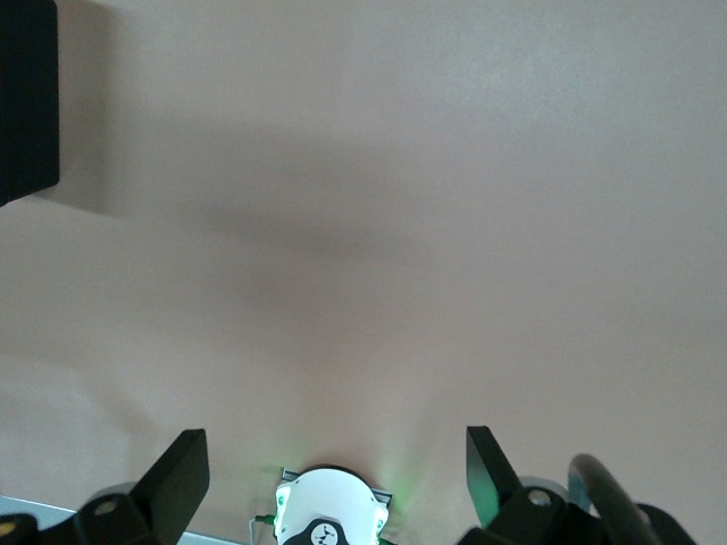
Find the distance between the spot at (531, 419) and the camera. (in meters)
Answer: 0.637 m
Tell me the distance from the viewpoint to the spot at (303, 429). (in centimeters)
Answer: 69.2 cm
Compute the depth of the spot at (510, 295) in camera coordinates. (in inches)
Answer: 22.5 in
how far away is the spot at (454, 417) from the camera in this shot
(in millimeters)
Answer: 650 mm
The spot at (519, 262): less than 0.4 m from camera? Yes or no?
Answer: No
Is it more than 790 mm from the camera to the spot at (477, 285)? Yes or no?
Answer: No
